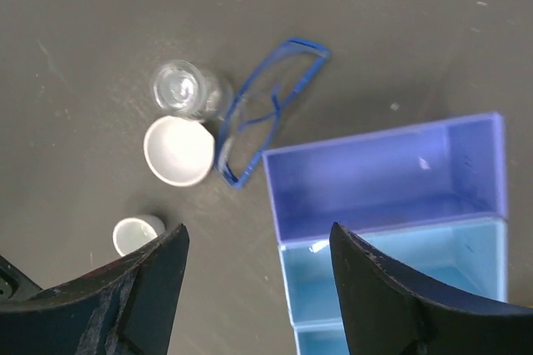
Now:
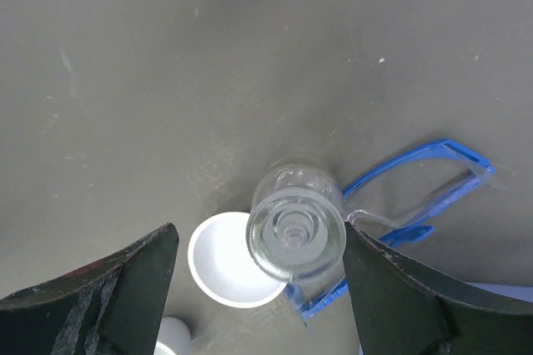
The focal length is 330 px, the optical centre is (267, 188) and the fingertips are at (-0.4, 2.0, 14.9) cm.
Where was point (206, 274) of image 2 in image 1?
[160, 167]
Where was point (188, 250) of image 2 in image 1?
[145, 152]
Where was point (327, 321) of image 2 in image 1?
[255, 191]
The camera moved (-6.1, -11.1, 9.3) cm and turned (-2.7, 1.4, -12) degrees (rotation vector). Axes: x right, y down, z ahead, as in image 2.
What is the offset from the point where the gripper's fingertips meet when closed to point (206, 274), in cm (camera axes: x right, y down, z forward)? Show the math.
In image 1: (160, 167)
Lens distortion: small
Without the rotation = (160, 167) rotated by (2.7, -1.4, 12) degrees = (159, 128)
Disparity in y = 128 - 274 = -146 px
Pixels from centre = 128 - 188 = -60 px
Depth = (focal length · move down - pixels from centre · move ahead) / disparity = (330 · (-11.1) - (-60) · 9.3) / (-146) = (-3663 - (-558)) / (-146) = -3105 / (-146) = 21.3 cm
Right of the camera = (x - centre x) · depth / focal length = (206 - 267) · 21.3 / 330 = -3.9 cm
Down from the camera = (y - centre y) · depth / focal length = (274 - 188) · 21.3 / 330 = 5.6 cm
Offset = (right, down, depth) - fingertips = (-3.9, 5.6, 21.3) - (-0.4, 2.0, 14.9) = (-3.5, 3.6, 6.4) cm
Between the fingers? no
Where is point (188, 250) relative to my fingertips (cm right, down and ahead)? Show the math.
In image 1: (145, 152)
Lens distortion: small
Without the rotation = (145, 152) rotated by (2.7, -1.4, 12) degrees = (147, 110)
Disparity in y = 110 - 250 = -140 px
Pixels from centre = 110 - 188 = -78 px
Depth = (focal length · move down - pixels from centre · move ahead) / disparity = (330 · (-11.1) - (-78) · 9.3) / (-140) = (-3663 - (-725.4)) / (-140) = -2937.6 / (-140) = 21.0 cm
Right of the camera = (x - centre x) · depth / focal length = (188 - 267) · 21.0 / 330 = -5.0 cm
Down from the camera = (y - centre y) · depth / focal length = (250 - 188) · 21.0 / 330 = 3.9 cm
Offset = (right, down, depth) - fingertips = (-5.0, 3.9, 21.0) - (-0.4, 2.0, 14.9) = (-4.6, 1.9, 6.1) cm
Between the fingers? no
